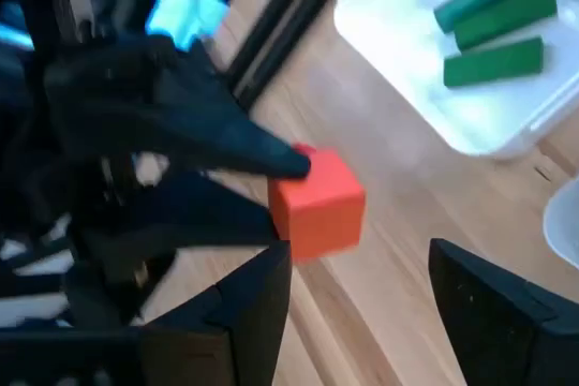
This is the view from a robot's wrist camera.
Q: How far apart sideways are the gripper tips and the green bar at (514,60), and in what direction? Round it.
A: 13cm to the right
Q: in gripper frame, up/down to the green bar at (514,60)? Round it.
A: 6cm up
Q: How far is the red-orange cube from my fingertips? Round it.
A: 3cm
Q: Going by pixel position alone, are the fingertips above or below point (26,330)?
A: above
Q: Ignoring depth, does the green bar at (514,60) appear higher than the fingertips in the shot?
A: yes
